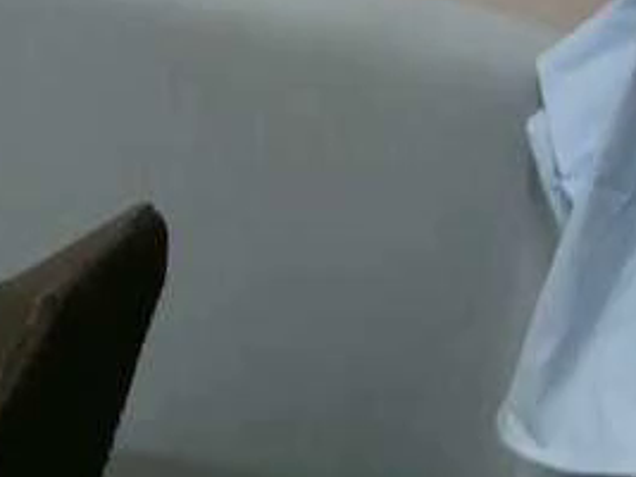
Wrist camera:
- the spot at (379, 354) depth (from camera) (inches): 29
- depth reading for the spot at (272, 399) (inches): 30
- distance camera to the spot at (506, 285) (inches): 28
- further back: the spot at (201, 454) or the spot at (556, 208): spot at (201, 454)
